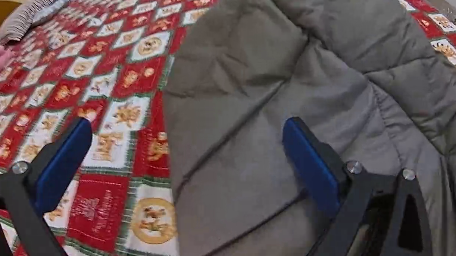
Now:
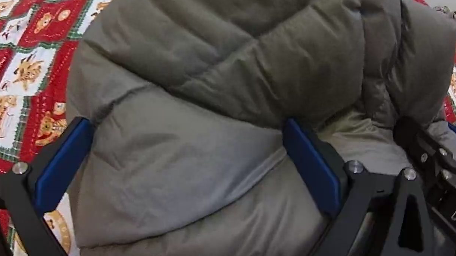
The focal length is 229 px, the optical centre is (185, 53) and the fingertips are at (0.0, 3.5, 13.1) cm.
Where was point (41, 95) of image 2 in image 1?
[146, 129]
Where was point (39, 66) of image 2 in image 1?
[138, 110]
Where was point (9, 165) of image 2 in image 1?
[124, 179]
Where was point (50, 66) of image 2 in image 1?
[148, 109]
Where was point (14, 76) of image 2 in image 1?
[115, 119]
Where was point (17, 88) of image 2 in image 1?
[121, 127]
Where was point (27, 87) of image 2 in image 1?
[131, 125]
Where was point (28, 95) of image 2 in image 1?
[133, 130]
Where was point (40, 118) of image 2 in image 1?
[148, 144]
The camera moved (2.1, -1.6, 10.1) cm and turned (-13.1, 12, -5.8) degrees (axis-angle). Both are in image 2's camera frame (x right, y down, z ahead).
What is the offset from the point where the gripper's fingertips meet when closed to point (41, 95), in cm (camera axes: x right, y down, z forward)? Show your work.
In image 1: (146, 129)
Lens distortion: too large to triangulate
Depth by eye: about 19.4 cm
Right of the camera: about -14.4 cm
Down from the camera: about 4.3 cm
Offset = (right, down, depth) - fingertips = (-14.4, 4.3, 19.4) - (0.0, 3.5, 13.1) = (-14.4, 0.8, 6.3) cm
Between the fingers? no
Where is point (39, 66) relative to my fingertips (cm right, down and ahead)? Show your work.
In image 1: (138, 110)
Lens distortion: too large to triangulate
Depth by eye: about 22.3 cm
Right of the camera: about -16.6 cm
Down from the camera: about 1.4 cm
Offset = (right, down, depth) - fingertips = (-16.6, 1.4, 22.3) - (0.0, 3.5, 13.1) = (-16.6, -2.1, 9.2) cm
Between the fingers? no
